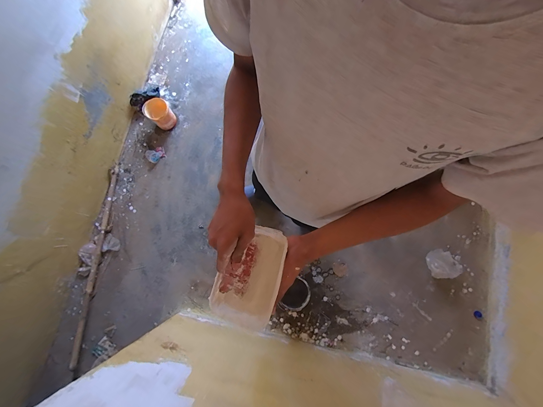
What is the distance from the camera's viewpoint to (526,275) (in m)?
1.131

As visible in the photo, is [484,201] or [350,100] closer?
[350,100]

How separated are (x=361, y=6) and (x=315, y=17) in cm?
4.5

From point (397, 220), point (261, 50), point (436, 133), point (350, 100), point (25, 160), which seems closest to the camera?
point (436, 133)

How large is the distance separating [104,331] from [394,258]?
177.6 centimetres

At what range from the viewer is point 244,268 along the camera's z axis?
411 mm

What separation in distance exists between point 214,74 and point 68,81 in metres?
0.885

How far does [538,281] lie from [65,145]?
241.5 cm

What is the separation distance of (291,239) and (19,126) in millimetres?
1234

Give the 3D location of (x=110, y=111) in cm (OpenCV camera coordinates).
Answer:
(-99.2, -56.9, 141.2)

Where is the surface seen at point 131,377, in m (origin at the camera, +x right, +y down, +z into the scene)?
(-0.459, 0.570, 0.750)

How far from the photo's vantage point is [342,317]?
4.411ft

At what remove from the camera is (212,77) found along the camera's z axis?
1.688 m

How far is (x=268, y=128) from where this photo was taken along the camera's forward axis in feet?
1.259

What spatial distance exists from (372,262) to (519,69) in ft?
4.697

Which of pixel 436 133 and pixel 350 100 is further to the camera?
pixel 350 100

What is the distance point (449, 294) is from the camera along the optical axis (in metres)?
1.320

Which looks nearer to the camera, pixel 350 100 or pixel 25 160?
pixel 350 100

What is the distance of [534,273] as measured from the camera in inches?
43.34

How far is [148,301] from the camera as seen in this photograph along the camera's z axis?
4.509 ft

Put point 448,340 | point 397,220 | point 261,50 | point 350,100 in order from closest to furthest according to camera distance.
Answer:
point 350,100 < point 261,50 < point 397,220 < point 448,340

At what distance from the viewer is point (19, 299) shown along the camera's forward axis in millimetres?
1094

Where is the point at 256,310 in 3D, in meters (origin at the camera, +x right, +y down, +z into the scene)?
(-0.028, 0.198, 0.424)
